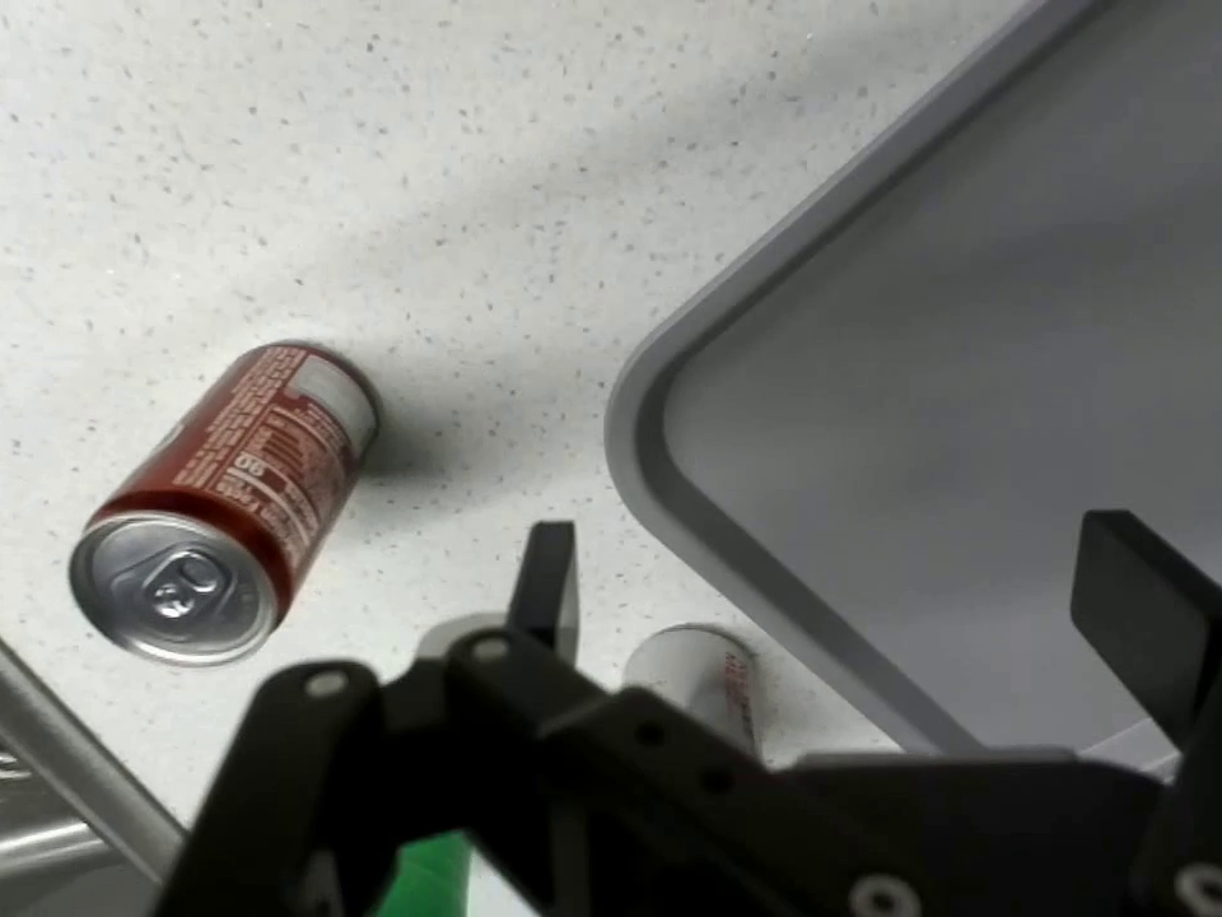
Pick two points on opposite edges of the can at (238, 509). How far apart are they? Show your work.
Real size: about 5.4 cm
Endpoints: (164, 441), (305, 572)
Size in pixels = sqrt((305 - 164)^2 + (572 - 441)^2) = 192 px
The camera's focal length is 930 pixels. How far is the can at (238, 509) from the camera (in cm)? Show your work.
Depth = focal length * real size / size in pixels = 930 * 5.4 / 192 = 26.2 cm
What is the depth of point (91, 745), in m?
0.435
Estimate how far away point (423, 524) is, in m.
0.363
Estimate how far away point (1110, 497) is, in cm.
34.7
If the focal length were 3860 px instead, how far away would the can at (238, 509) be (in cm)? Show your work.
Depth = focal length * real size / size in pixels = 3860 * 5.4 / 192 = 108.6 cm
